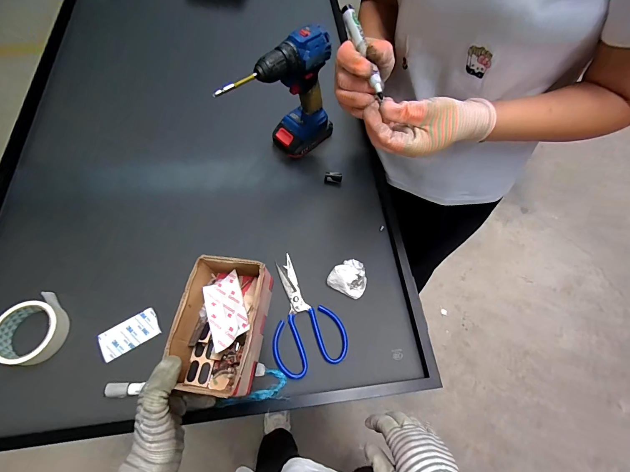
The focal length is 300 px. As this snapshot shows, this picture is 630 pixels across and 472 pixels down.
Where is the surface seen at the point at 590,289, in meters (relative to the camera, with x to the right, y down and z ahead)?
(1.311, 0.257, 1.452)

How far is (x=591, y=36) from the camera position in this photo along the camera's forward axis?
1.211ft

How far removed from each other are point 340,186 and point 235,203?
0.737ft

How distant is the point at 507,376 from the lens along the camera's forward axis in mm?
1322

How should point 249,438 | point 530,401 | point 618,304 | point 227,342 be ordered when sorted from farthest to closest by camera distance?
point 618,304 → point 530,401 → point 249,438 → point 227,342

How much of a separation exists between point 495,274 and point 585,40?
50.60 inches

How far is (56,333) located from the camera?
1.565 ft

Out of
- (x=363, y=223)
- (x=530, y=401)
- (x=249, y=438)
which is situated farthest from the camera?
(x=530, y=401)

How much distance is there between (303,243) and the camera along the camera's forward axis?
635mm

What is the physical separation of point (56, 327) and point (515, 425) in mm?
1571

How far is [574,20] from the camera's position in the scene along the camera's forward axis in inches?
13.53

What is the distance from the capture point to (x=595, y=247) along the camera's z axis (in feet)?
5.374

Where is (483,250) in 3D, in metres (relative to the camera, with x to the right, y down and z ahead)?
(0.825, 0.071, 1.494)

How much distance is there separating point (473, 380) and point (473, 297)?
367 millimetres

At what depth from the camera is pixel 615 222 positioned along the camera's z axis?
170.9 cm

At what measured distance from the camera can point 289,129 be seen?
63.5cm

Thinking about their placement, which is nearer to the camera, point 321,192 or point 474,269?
point 321,192

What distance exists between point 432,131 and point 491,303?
133.3cm

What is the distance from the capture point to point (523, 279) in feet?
4.657

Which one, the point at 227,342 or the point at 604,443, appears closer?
the point at 227,342

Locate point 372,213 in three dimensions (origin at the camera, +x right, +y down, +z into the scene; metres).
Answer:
(0.115, -0.044, 0.605)

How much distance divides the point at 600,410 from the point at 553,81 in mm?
1519
